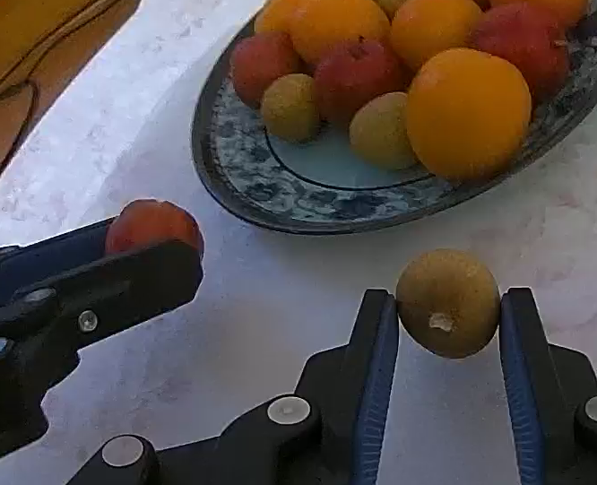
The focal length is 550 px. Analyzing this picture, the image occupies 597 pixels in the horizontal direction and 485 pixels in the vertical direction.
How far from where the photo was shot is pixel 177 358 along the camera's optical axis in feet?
0.613

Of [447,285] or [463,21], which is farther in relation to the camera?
[463,21]

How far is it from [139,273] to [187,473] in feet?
0.224

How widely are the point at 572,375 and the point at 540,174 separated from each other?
8.3cm

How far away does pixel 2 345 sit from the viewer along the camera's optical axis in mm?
97

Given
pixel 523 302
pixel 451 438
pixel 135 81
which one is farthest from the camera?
pixel 135 81

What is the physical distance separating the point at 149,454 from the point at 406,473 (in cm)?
7.3

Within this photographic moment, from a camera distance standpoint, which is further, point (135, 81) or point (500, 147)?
point (135, 81)

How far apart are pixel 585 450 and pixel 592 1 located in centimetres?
16.0

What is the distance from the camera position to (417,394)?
0.453 feet

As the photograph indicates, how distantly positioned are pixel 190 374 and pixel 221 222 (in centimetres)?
6.0

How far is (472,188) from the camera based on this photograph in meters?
0.139

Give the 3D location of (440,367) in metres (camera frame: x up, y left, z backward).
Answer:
(-0.033, -0.035, -0.138)

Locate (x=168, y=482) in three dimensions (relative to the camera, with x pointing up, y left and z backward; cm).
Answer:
(-3.7, 2.2, -7.8)

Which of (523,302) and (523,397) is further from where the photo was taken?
(523,302)

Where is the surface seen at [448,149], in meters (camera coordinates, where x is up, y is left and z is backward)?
(0.024, -0.038, -0.138)

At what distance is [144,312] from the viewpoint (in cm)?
14.1

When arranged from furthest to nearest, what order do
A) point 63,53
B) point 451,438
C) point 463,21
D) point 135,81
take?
point 63,53, point 135,81, point 463,21, point 451,438

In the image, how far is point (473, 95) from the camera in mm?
130

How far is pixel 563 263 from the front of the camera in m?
0.134

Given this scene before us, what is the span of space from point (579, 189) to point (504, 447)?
76 millimetres

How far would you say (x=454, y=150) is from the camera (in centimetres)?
13.7

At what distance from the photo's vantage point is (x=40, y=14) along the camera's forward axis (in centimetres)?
53.2
